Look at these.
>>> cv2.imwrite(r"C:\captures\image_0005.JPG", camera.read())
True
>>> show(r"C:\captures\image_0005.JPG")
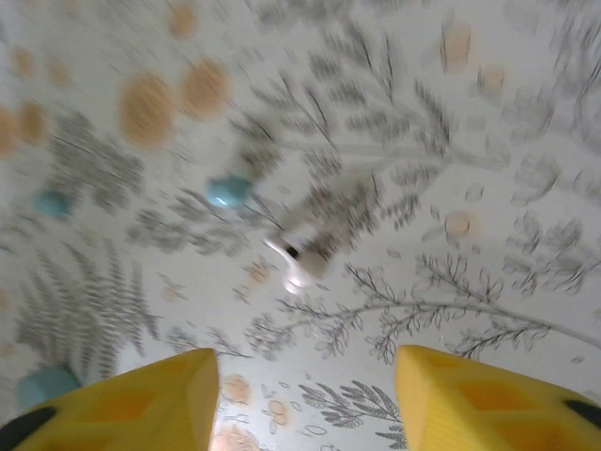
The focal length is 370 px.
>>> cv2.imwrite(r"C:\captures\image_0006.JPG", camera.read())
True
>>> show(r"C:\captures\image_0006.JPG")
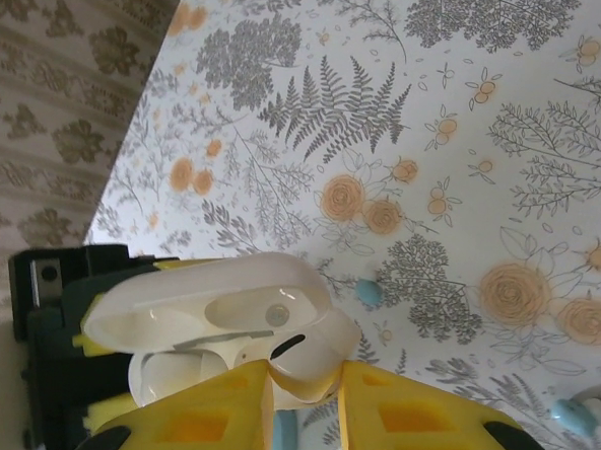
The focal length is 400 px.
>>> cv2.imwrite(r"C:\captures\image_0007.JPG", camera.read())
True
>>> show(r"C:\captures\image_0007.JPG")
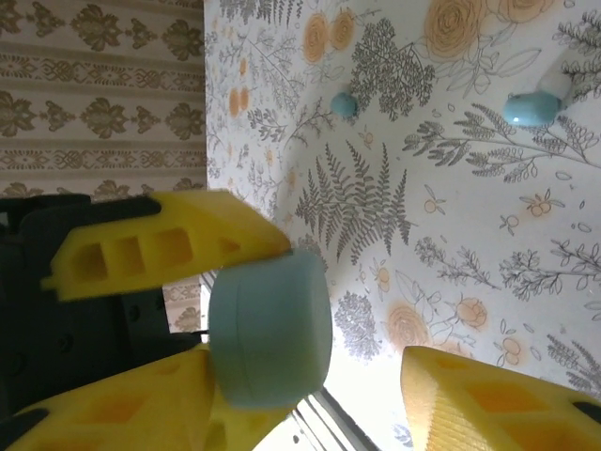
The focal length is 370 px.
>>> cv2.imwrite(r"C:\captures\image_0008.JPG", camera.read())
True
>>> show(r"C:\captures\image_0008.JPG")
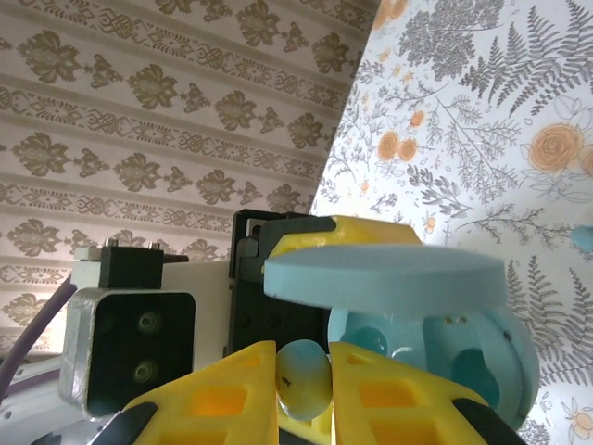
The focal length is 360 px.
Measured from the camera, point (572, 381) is 10.5 in away.
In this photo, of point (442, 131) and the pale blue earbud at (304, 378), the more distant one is point (442, 131).
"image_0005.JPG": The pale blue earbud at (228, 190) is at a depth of 6.8 in.
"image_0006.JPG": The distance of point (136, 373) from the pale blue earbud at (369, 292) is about 8.5 in.
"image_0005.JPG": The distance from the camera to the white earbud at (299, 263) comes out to 6.9 in.
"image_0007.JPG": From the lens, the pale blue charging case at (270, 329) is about 3.4 in away.
